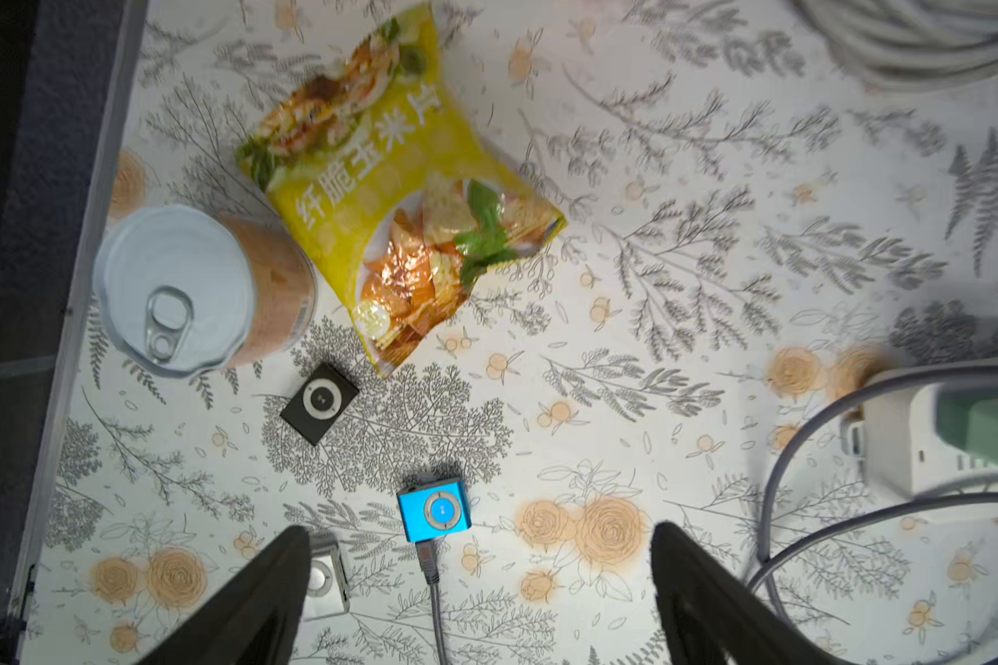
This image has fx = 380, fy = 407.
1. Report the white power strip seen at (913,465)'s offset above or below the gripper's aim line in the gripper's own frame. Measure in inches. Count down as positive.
2.5
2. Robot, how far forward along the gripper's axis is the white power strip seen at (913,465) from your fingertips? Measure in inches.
3.4
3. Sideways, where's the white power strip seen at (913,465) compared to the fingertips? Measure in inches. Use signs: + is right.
9.1
